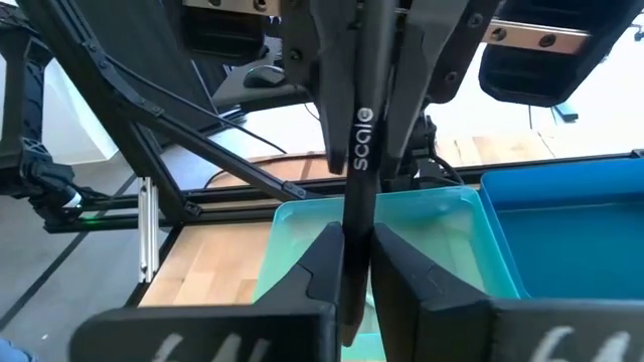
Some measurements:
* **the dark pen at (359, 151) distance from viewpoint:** 10 centimeters.
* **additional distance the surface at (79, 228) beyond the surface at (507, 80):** 44 centimeters.
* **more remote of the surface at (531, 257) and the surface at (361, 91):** The surface at (531, 257).
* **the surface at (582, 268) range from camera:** 36 centimeters.
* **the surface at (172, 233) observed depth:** 54 centimeters.
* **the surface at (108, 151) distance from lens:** 274 centimeters.
